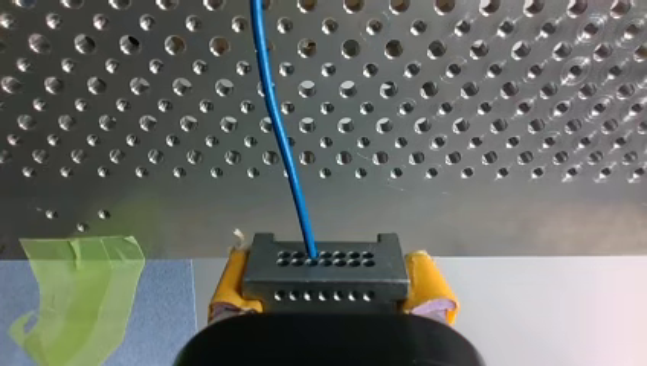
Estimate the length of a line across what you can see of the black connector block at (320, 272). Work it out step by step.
True span ~ 4.1 cm
Edge pixels: (244, 272), (405, 272)
Span in the image = 405 - 244 = 161 px
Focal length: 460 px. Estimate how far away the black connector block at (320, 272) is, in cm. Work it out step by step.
Distance from the camera = focal length * true span / span in the image = 460 * 4.1 / 161 = 11.7 cm
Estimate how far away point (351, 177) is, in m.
0.260
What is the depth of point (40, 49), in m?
0.210
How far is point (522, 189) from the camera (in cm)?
27.0
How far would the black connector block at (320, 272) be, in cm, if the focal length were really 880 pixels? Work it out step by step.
Distance from the camera = focal length * true span / span in the image = 880 * 4.1 / 161 = 22.4 cm
